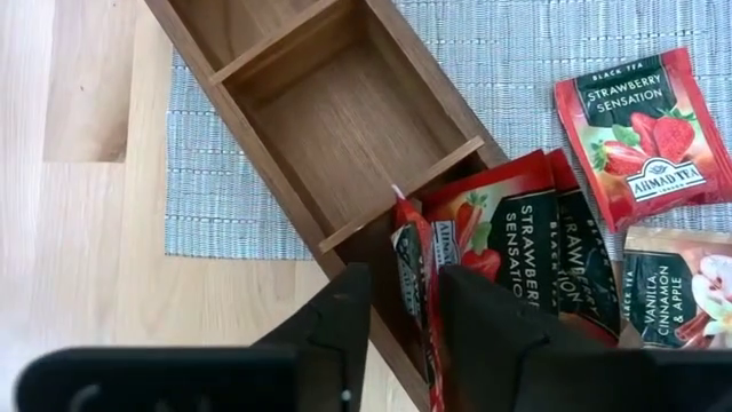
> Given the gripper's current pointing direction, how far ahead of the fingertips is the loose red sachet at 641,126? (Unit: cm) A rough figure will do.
About 8 centimeters.
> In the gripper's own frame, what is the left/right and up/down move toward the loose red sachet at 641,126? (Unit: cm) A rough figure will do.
12 centimeters right, 3 centimeters up.
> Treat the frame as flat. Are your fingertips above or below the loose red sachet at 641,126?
Below.
